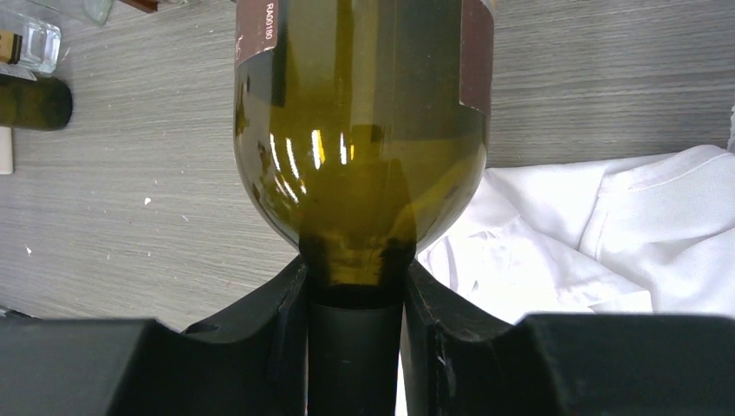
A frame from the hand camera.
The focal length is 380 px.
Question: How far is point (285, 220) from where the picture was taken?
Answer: Its depth is about 95mm.

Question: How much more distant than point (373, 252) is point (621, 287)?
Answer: About 133mm further away.

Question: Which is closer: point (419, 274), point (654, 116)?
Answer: Point (419, 274), I think.

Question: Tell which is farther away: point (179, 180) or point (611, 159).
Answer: Point (179, 180) is more distant.

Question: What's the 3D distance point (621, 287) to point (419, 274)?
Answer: Just about 182mm.

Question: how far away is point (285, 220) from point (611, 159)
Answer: It comes to 239mm.

